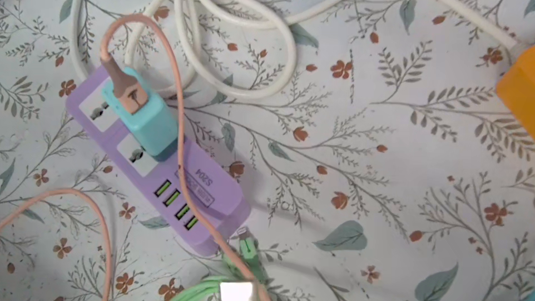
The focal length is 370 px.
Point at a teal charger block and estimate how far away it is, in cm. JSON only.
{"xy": [150, 124], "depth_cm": 21.9}
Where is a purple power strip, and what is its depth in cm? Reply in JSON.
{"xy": [154, 175], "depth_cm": 25.4}
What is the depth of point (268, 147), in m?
0.28
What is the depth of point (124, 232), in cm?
27.8
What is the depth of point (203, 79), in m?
0.31
